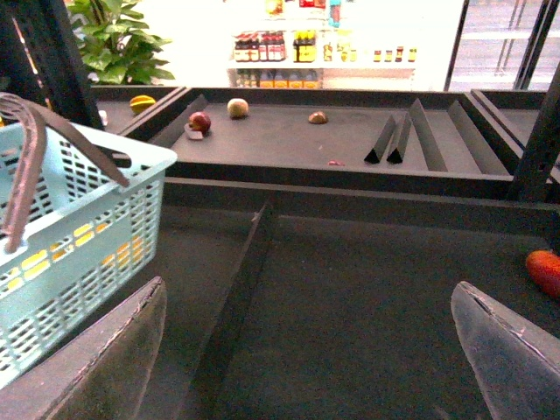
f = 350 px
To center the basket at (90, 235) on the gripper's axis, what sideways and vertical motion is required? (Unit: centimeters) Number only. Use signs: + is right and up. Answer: (-22.7, -15.1)
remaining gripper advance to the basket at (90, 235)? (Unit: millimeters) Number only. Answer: 255
